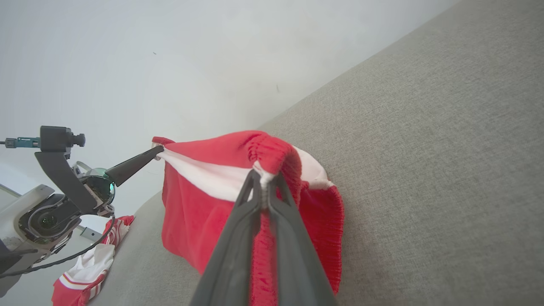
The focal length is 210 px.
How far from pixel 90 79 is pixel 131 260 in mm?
512

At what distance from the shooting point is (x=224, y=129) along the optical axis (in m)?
0.614

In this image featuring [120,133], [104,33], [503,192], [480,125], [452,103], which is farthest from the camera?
[120,133]

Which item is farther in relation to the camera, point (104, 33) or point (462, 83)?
point (104, 33)

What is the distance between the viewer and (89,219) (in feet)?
3.235

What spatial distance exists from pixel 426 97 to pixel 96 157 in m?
0.976

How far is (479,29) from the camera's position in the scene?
20.6cm

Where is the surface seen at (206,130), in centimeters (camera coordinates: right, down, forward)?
(-19.3, -6.5, 62.3)

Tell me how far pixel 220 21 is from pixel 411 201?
1.585 ft

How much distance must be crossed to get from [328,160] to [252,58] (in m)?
0.369

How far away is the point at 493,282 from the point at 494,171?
6.4 cm

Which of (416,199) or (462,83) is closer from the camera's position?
(416,199)

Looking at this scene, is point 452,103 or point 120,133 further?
point 120,133

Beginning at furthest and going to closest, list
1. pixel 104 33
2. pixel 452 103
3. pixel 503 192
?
pixel 104 33 → pixel 452 103 → pixel 503 192

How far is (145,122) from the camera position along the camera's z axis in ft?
2.068

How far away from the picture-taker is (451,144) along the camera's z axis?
0.145m

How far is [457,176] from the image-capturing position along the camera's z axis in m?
0.130

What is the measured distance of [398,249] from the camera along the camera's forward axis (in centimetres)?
12.6

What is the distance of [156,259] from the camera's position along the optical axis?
0.298 meters

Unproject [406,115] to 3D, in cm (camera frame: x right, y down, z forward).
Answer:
(12.2, -3.3, 18.8)

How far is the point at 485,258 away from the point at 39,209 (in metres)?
0.416

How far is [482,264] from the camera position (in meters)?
0.099

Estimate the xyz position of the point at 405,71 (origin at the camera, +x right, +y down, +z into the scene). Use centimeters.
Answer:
(15.1, -9.1, 23.2)
